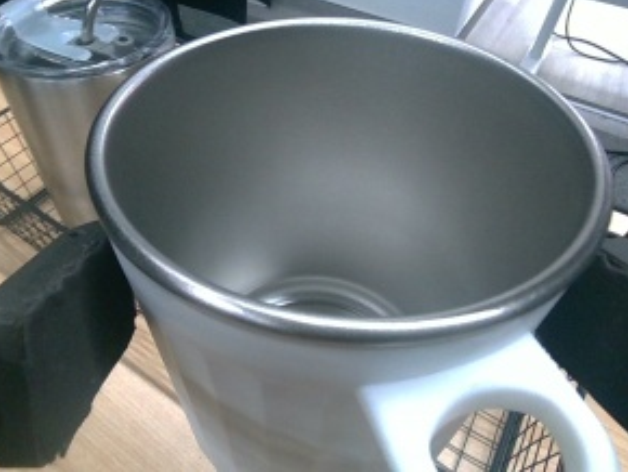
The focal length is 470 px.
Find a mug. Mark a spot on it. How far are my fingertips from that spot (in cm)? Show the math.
Where the fingertips would meet: pixel (328, 248), depth ~ 11.2 cm
Mug: pixel (347, 178), depth ~ 12.6 cm
Ahead = object depth - fingertip depth = 12.6 - 11.2 = 1.4 cm
Right of the fingertips ~ 0.6 cm
Down from the fingertips ~ -1.8 cm
Straight-line distance = sqrt(ahead**2 + right**2 + down**2) = sqrt(1.4**2 + 0.6**2 + (-1.8)**2) = 2.4 cm
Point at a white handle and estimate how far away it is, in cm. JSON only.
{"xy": [514, 379], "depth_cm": 5.7}
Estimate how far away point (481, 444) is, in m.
0.259
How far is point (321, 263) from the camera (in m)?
0.141
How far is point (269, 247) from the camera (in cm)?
13.5
